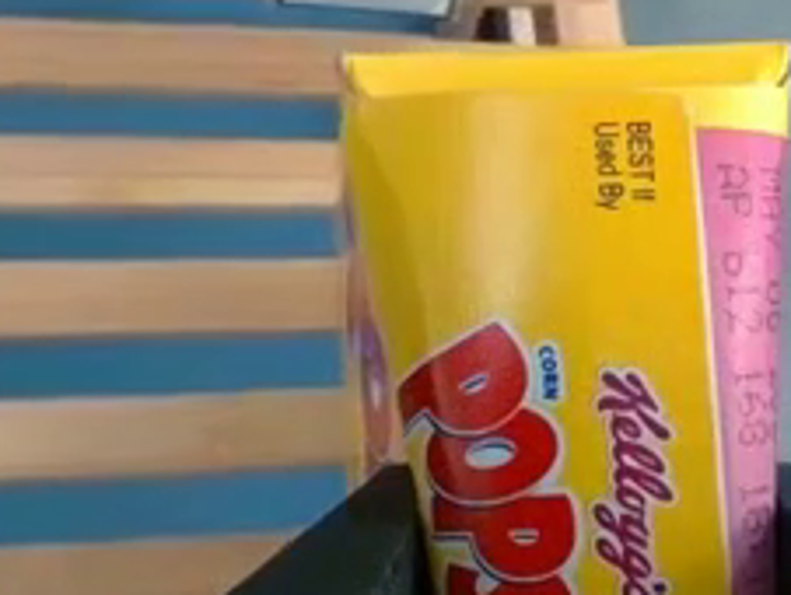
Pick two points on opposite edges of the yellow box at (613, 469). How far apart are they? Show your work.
Physical size ≈ 3.0 cm
Endpoints: (415, 477), (776, 464)
Size in pixels = sqrt((776 - 415)^2 + (477 - 464)^2) = 361 px
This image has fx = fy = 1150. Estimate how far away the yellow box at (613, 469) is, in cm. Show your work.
Distance from the camera = focal length * physical size / size in pixels = 1150 * 3.0 / 361 = 9.6 cm
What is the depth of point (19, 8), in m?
0.243
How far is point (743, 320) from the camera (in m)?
0.094
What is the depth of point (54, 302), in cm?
21.8
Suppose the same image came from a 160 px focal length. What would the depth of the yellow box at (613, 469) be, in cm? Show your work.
Distance from the camera = focal length * physical size / size in pixels = 160 * 3.0 / 361 = 1.3 cm
